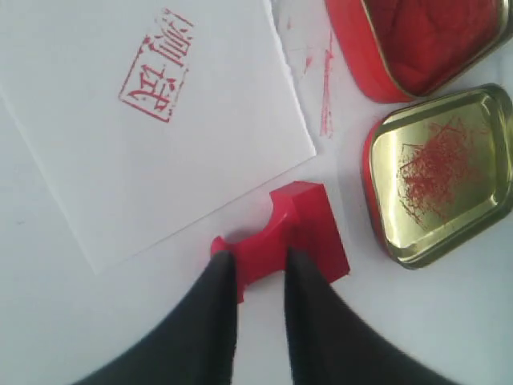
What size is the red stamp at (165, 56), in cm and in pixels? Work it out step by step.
True size ≈ 4.0 cm
Opposite edges: (142, 111), (182, 17)
Size in pixels = sqrt((182 - 142)^2 + (111 - 17)^2) = 102 px
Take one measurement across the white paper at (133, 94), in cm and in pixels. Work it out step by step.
True size ≈ 10.6 cm
Opposite edges: (29, 147), (271, 26)
Size in pixels = sqrt((271 - 29)^2 + (147 - 26)^2) = 271 px
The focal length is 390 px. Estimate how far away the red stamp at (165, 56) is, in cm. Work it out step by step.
Distance = focal length * true size / size in pixels = 390 * 4.0 / 102 = 15.3 cm
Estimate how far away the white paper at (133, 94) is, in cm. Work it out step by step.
Distance = focal length * true size / size in pixels = 390 * 10.6 / 271 = 15.3 cm
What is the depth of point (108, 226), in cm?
13.7
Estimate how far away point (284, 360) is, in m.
0.173
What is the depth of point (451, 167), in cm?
23.5
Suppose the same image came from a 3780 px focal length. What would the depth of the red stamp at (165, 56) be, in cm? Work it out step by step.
Distance = focal length * true size / size in pixels = 3780 * 4.0 / 102 = 148.2 cm
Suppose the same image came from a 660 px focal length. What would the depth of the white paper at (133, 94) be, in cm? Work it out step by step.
Distance = focal length * true size / size in pixels = 660 * 10.6 / 271 = 25.8 cm
